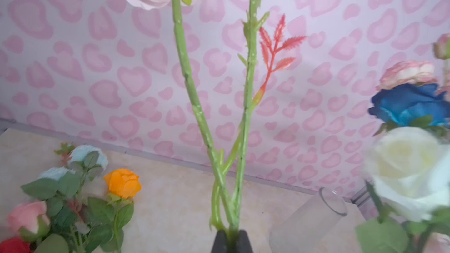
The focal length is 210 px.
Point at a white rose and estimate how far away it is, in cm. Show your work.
Location: (414, 165)
Edges: (395, 208), (429, 133)
Apparent span = sqrt((429 - 395)^2 + (208 - 133)^2) = 82 px
Actual span ≈ 5.1 cm
Distance = focal length * actual span / apparent span = 210 * 5.1 / 82 = 13.1 cm
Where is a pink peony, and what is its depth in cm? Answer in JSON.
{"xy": [407, 72], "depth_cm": 29.8}
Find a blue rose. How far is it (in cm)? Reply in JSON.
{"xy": [407, 102], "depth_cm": 22.4}
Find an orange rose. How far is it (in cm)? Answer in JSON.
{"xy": [124, 186], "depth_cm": 44.1}
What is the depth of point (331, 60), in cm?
52.0
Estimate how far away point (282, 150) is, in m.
0.669
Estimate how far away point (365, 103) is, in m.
0.607
